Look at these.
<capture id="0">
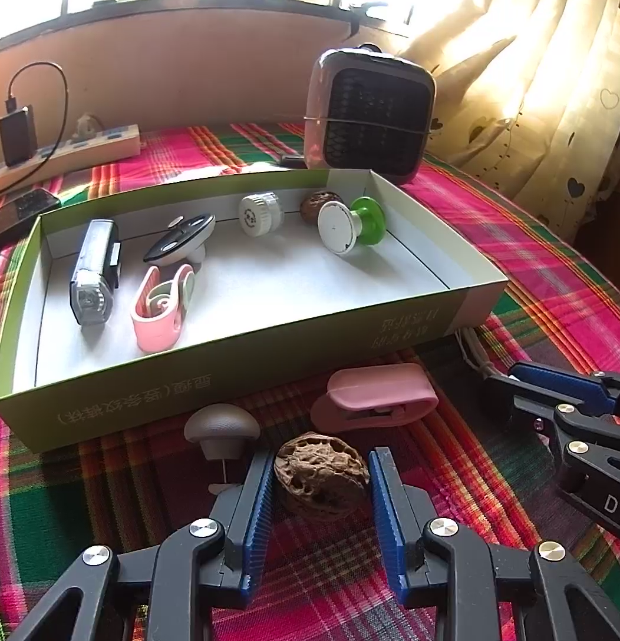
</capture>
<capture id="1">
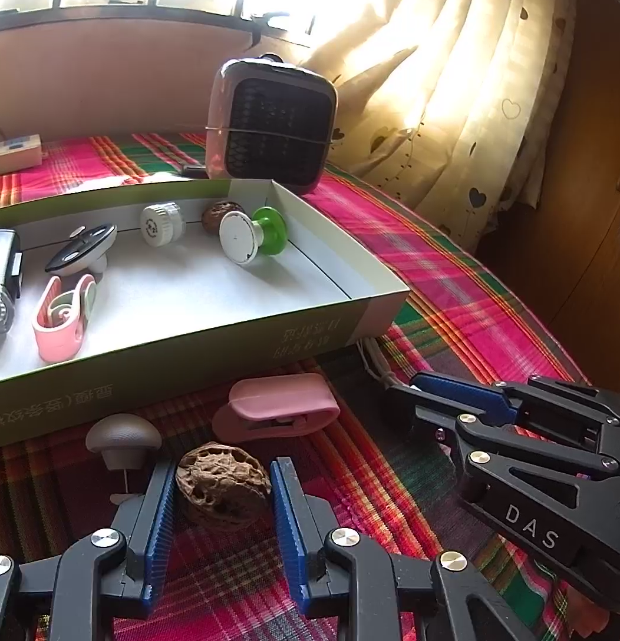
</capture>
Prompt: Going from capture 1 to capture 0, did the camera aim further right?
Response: no

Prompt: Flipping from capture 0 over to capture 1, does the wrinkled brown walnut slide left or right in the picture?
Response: left

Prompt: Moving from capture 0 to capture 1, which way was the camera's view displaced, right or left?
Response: right

